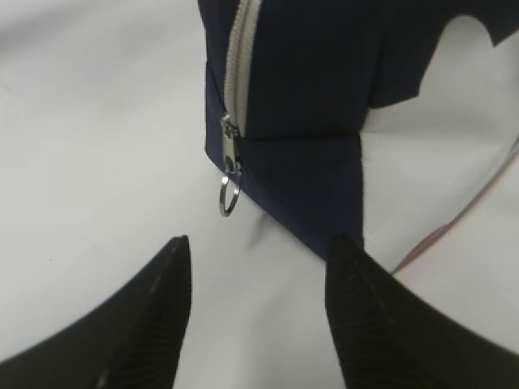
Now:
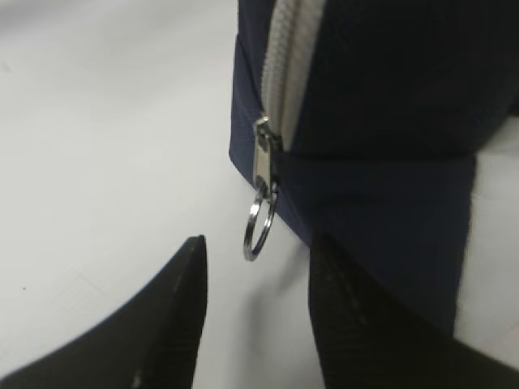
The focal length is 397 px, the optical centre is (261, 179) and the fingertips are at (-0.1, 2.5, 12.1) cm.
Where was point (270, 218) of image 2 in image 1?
[237, 189]
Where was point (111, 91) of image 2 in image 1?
[104, 100]
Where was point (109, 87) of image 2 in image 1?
[102, 96]
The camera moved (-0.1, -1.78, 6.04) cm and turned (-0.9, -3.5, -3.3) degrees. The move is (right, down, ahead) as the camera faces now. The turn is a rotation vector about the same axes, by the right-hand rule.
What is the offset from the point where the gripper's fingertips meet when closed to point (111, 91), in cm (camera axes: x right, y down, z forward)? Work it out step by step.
Match in image 1: (104, 100)
Lens distortion: small
Corrected for the turn = (104, 100) rotated by (0.9, 3.5, 3.3) degrees = (136, 87)
Disparity in x = 136 - 111 = 25 px
Pixels from centre = 136 - 261 = -125 px
Depth = (focal length × move right - pixels from centre × move ahead) / disparity = (397 × (-0.1) - (-125) × 6.04) / 25 = (-39.7 - (-755)) / 25 = 715.3 / 25 = 28.6 cm
Right of the camera = (x - centre x) × depth / focal length = (111 - 261) × 28.6 / 397 = -10.8 cm
Down from the camera = (y - centre y) × depth / focal length = (91 - 179) × 28.6 / 397 = -6.3 cm
From the fingertips = (right, down, depth) - fingertips = (-10.8, -6.3, 28.6) - (-0.1, 2.5, 12.1) = (-10.7, -8.8, 16.5) cm
Is that point where the fingertips would close? no
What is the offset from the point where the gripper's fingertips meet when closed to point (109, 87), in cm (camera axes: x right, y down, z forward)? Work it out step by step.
Match in image 1: (102, 96)
Lens distortion: small
Corrected for the turn = (102, 96) rotated by (0.9, 3.5, 3.3) degrees = (134, 83)
Disparity in x = 134 - 109 = 25 px
Pixels from centre = 134 - 261 = -127 px
Depth = (focal length × move right - pixels from centre × move ahead) / disparity = (397 × (-0.1) - (-127) × 6.04) / 25 = (-39.7 - (-767.08)) / 25 = 727.38 / 25 = 29.1 cm
Right of the camera = (x - centre x) × depth / focal length = (109 - 261) × 29.1 / 397 = -11.1 cm
Down from the camera = (y - centre y) × depth / focal length = (87 - 179) × 29.1 / 397 = -6.7 cm
From the fingertips = (right, down, depth) - fingertips = (-11.1, -6.7, 29.1) - (-0.1, 2.5, 12.1) = (-11.0, -9.2, 17.0) cm
Is that point where the fingertips would close? no
